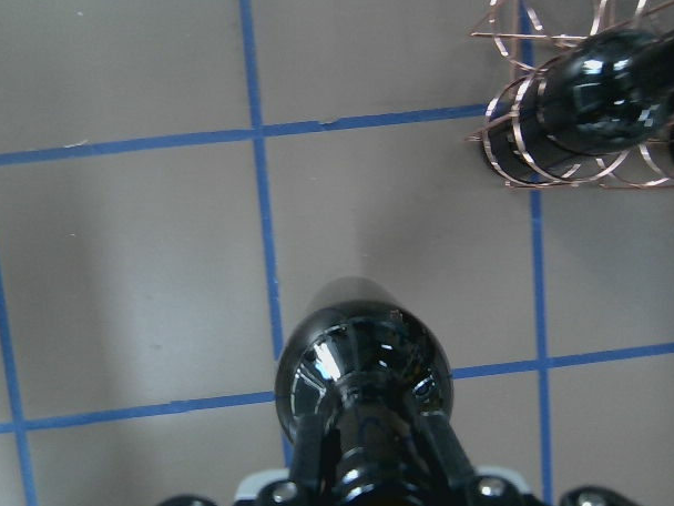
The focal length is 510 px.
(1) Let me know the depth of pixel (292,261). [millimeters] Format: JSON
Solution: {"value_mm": 462}
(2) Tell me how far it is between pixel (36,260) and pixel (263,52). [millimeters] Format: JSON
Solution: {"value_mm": 270}
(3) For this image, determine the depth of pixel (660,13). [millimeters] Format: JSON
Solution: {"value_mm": 456}
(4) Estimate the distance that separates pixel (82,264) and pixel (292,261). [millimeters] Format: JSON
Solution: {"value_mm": 185}
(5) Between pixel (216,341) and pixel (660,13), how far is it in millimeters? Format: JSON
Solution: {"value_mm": 497}
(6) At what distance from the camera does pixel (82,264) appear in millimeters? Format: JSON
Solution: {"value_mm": 453}
